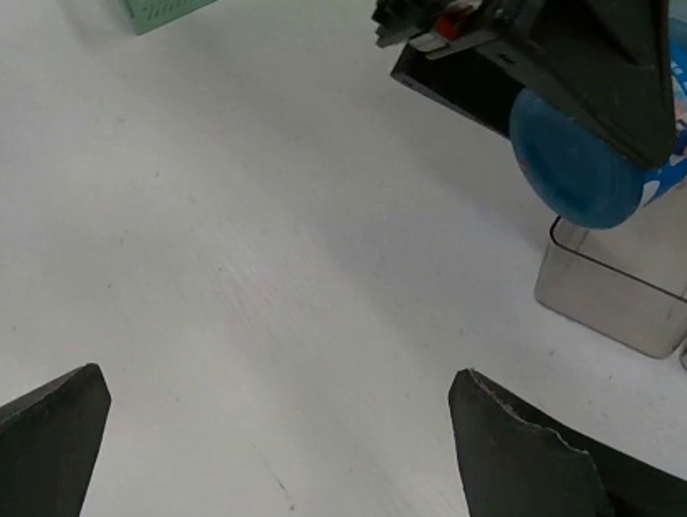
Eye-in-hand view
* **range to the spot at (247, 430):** 34.2 cm
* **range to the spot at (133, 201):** 44.0 cm
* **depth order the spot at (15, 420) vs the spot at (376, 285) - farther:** the spot at (376, 285)
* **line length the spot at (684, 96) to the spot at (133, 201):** 33.1 cm
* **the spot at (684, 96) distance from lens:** 23.9 cm
